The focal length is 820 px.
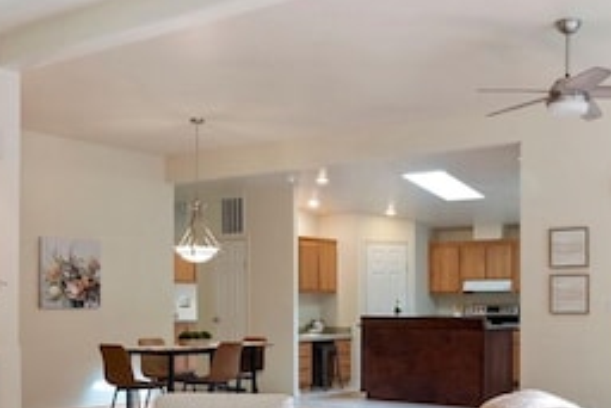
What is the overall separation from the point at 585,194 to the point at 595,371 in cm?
148

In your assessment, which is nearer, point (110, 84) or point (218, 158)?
point (110, 84)

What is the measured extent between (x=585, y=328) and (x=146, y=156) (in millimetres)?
5395

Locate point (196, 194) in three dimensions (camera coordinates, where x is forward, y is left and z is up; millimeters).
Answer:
(11089, 1407, 101)

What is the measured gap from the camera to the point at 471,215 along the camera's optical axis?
484 inches

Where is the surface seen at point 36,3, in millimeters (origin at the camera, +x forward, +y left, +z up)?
(4830, 1469, 1091)

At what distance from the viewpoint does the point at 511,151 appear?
25.5 ft

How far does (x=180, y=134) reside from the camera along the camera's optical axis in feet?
28.1

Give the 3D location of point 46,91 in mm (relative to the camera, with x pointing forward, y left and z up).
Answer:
(6959, 2067, 881)

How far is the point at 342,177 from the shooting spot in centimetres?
955

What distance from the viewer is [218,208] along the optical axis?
11293mm

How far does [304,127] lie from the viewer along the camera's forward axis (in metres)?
8.13

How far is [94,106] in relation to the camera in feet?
24.3

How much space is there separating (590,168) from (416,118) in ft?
5.56

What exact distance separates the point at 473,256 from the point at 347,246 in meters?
2.04

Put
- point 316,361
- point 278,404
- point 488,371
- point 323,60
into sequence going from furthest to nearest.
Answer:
point 316,361 > point 488,371 > point 323,60 > point 278,404

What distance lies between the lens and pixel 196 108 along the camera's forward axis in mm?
7401

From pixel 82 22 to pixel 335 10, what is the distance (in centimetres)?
144

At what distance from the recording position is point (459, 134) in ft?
24.7

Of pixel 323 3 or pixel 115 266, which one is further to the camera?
pixel 115 266

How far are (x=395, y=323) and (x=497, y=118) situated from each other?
319cm

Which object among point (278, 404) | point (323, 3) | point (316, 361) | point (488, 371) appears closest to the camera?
point (278, 404)
